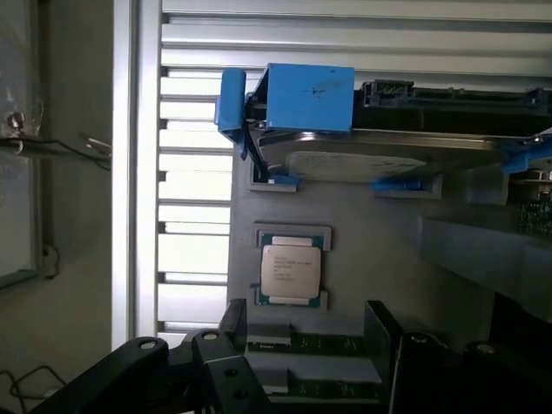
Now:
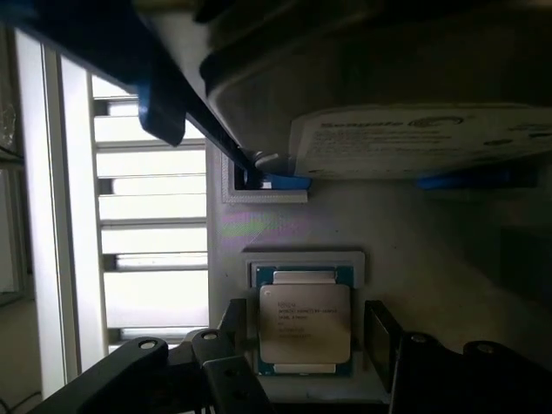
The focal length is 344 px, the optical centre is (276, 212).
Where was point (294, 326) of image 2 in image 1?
[284, 272]
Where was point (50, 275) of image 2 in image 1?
[122, 233]
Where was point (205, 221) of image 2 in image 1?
[229, 203]
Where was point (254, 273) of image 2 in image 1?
[260, 237]
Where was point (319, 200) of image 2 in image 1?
[303, 191]
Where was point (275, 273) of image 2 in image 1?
[273, 237]
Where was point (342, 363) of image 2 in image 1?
[313, 298]
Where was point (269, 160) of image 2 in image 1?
[275, 167]
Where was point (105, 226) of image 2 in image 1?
[161, 202]
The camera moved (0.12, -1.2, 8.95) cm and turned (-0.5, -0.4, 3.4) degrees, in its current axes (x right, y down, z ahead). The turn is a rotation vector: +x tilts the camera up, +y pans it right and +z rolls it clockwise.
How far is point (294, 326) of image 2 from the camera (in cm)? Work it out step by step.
In image 1: (284, 272)
Lens distortion: small
Corrected for the turn = (284, 272) rotated by (0.5, 0.4, -3.4) degrees = (290, 268)
Disparity in y = 268 - 326 = -58 px
Pixels from centre = 268 - 212 = 56 px
Depth = (focal length × move down - pixels from centre × move ahead) / disparity = (344 × (-1.2) - 56 × 8.95) / (-58) = (-412.8 - 501.2) / (-58) = -914 / (-58) = 15.8 cm
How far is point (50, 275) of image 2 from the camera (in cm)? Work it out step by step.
In image 1: (122, 233)
Lens distortion: small
Corrected for the turn = (122, 233) rotated by (0.5, 0.4, -3.4) degrees = (126, 239)
Disparity in x = 126 - 50 = 76 px
Pixels from centre = 126 - 276 = -150 px
Depth = (focal length × move right - pixels from centre × move ahead) / disparity = (344 × 0.12 - (-150) × 8.95) / 76 = (41.28 - (-1342.5)) / 76 = 1383.78 / 76 = 18.2 cm
